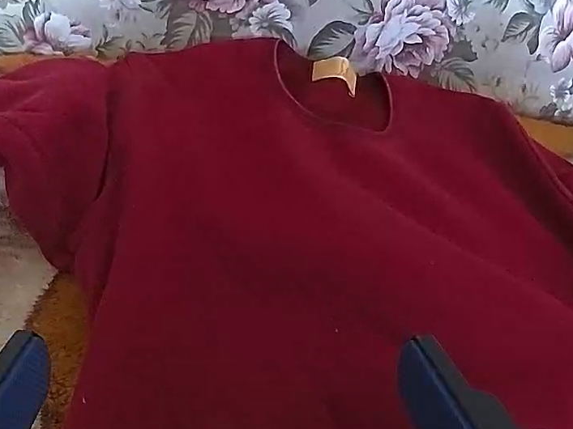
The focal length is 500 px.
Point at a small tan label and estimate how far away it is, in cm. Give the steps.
Position in the image: (332, 69)
Opposite edges: (311, 63), (357, 80)
Apparent size = √((357 − 311)² + (80 − 63)²) = 49 px
True size ≈ 3.7 cm
Depth = focal length × true size / apparent size = 500 × 3.7 / 49 = 37.8 cm
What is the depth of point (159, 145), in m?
0.262
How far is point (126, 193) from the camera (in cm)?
23.9
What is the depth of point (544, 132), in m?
0.374
